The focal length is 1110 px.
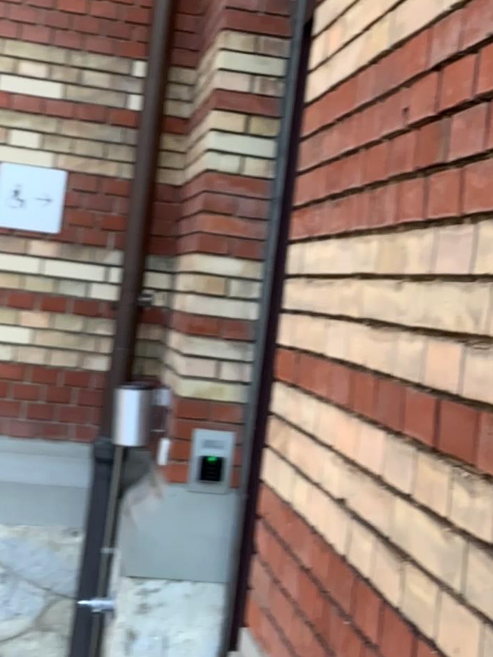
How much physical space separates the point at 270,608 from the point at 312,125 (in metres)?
0.93

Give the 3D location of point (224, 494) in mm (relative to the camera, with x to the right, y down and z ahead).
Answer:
(-76, 552, 3770)

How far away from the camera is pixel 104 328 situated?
4.45 m

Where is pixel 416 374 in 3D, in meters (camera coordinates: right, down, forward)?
(0.22, 0.06, 1.45)

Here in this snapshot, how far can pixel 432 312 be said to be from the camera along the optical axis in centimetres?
141

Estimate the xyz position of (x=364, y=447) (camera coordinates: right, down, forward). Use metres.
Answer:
(0.17, 0.17, 1.64)

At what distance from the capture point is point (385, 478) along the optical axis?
1525 millimetres

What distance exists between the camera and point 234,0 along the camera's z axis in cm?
377

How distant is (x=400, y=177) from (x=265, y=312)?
69.8 inches

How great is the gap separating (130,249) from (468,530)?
337 centimetres

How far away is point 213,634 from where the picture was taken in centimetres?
371

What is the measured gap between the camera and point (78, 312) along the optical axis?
4.43 metres

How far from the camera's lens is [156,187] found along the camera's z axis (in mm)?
4463

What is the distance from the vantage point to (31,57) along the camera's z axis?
4347 millimetres

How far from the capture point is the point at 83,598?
14.3ft
